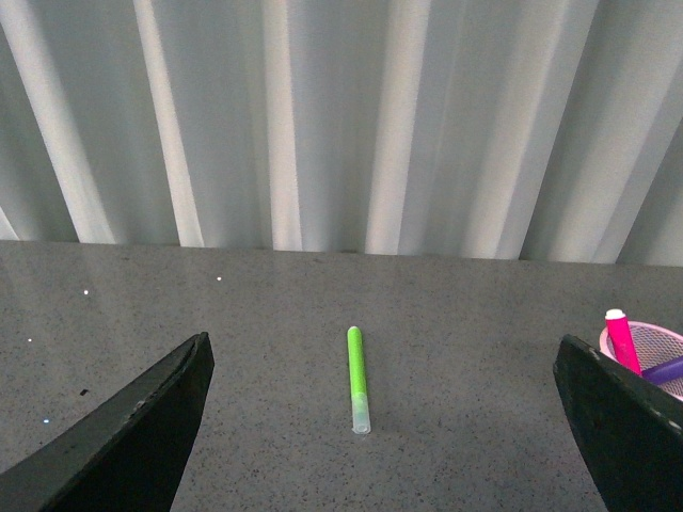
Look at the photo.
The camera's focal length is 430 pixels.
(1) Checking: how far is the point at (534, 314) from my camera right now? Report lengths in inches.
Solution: Approximately 22.0 inches.
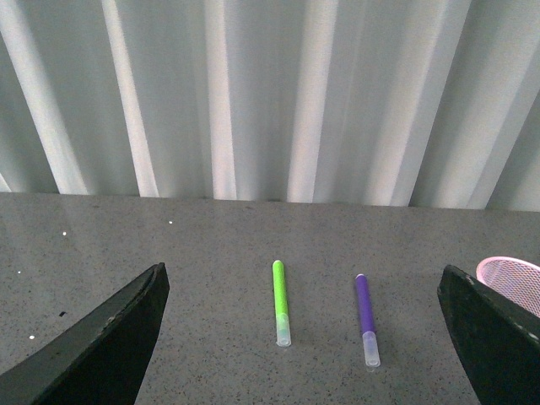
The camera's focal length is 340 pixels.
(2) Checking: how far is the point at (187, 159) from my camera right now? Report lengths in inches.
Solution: Approximately 26.2 inches.
